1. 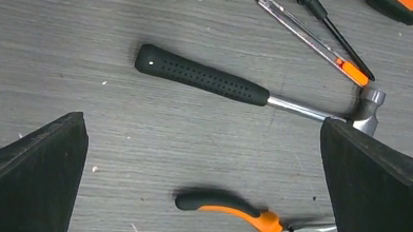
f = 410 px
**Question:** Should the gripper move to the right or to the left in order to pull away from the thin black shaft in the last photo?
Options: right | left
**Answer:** left

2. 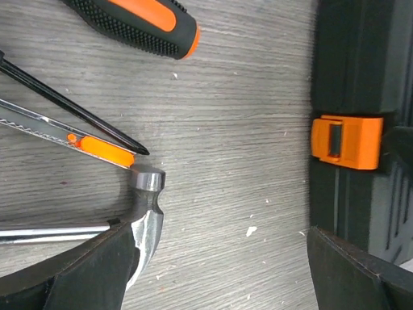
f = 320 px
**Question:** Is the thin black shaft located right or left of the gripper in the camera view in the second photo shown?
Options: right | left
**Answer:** left

